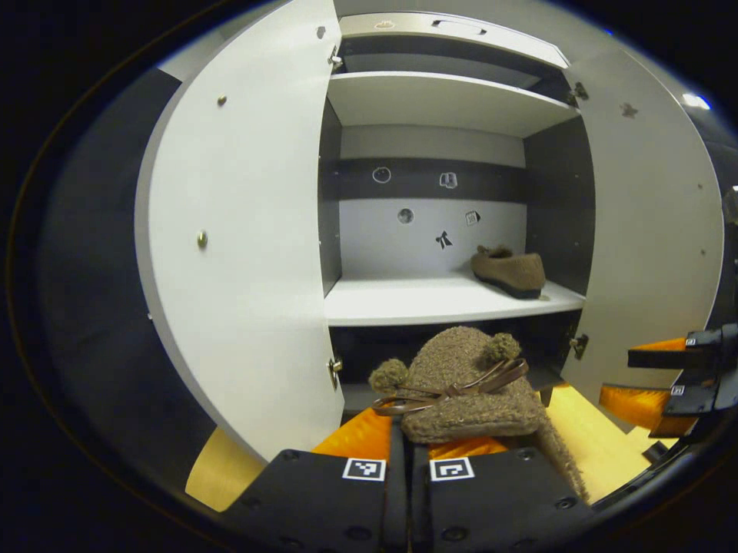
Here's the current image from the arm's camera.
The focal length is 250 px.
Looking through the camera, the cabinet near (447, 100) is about 35.9 centimetres away.
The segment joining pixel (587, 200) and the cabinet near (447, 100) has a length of 36.1 centimetres.
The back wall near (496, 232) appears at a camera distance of 56.2 centimetres.
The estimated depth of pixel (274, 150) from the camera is 17.6 centimetres.
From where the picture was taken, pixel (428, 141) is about 51.2 centimetres away.
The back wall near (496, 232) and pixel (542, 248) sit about 13.0 centimetres from each other.
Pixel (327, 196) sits 45.2 centimetres from the camera.
